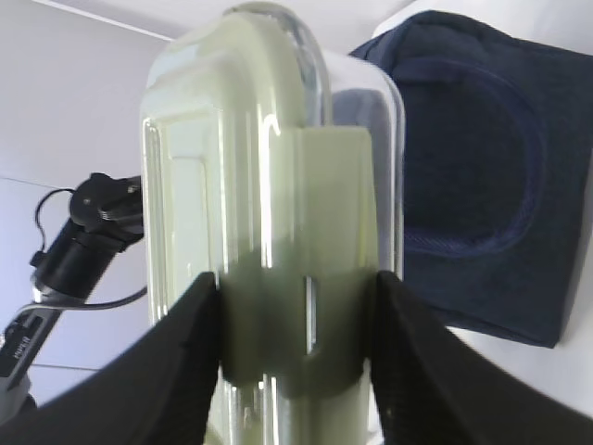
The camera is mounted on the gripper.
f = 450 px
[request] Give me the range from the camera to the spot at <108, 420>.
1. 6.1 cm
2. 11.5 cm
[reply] 1
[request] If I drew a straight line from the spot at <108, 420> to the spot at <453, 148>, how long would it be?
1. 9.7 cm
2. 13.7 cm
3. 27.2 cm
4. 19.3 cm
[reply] 3
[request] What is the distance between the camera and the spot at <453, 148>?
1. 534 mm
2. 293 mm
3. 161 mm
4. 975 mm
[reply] 2
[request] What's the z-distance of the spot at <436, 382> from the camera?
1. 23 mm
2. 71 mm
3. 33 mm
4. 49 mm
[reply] 2
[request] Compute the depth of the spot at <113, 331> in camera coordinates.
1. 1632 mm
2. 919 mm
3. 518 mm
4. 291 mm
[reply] 2
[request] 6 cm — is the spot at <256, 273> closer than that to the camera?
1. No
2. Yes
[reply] 1
